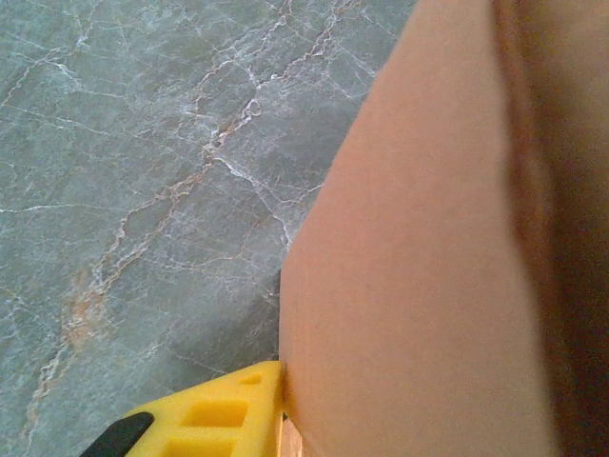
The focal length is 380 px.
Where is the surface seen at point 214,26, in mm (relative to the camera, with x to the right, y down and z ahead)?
(-33, -77, 142)

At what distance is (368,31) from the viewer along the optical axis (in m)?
0.16

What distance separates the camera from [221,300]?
0.11 m

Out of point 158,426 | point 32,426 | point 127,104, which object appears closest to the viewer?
point 158,426

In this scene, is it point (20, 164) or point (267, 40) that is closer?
point (20, 164)

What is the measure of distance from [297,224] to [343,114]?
48mm

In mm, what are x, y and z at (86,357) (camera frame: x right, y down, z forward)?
(-57, 34, 99)

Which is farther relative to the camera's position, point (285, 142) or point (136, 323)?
point (285, 142)

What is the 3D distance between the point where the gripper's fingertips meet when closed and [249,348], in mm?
21

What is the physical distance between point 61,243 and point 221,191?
0.159 ft

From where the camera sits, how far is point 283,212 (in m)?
0.12

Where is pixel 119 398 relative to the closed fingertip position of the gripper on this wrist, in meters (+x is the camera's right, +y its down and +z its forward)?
(-0.049, 0.010, 0.004)

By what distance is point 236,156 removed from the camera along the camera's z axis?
12.6 centimetres

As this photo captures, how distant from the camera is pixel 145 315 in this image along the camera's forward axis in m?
0.10

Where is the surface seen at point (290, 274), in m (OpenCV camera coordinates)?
(-0.003, 0.013, 0.108)

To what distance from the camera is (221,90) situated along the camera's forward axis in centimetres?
13.3

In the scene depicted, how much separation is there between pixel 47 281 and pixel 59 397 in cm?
3.1

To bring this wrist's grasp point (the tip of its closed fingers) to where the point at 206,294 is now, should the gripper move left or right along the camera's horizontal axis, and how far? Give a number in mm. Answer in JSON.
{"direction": "left", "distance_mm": 29}

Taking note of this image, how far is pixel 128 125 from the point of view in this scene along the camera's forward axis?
0.402ft

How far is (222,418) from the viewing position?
7.2 centimetres

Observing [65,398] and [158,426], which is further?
[65,398]

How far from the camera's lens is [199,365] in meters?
0.10

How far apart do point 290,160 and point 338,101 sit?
3.3cm

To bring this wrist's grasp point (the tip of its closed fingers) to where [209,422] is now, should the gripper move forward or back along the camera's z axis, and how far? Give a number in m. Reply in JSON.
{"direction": "back", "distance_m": 0.020}

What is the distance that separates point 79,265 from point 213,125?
2.40 inches

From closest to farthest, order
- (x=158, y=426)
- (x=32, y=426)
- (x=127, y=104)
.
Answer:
1. (x=158, y=426)
2. (x=32, y=426)
3. (x=127, y=104)

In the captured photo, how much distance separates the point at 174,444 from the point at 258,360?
0.05 meters
